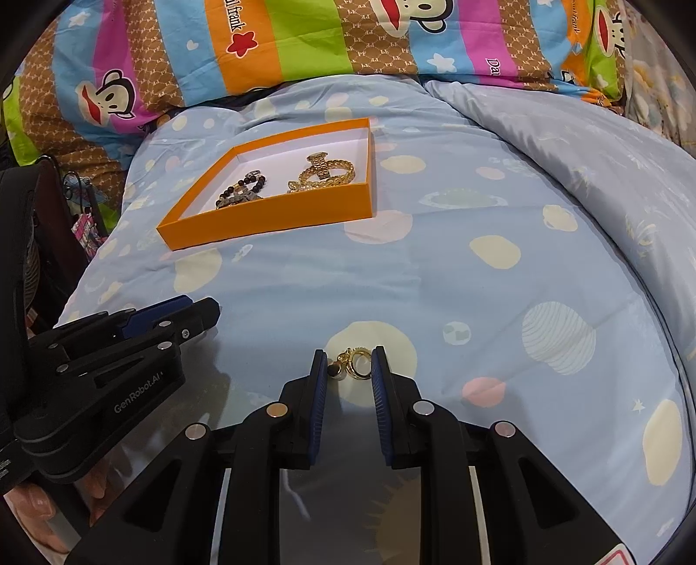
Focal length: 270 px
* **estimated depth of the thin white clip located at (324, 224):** Not found.
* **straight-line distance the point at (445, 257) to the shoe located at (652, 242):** No shoe visible.
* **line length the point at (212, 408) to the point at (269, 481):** 8.9 cm.
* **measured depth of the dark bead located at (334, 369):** 12.4 cm.
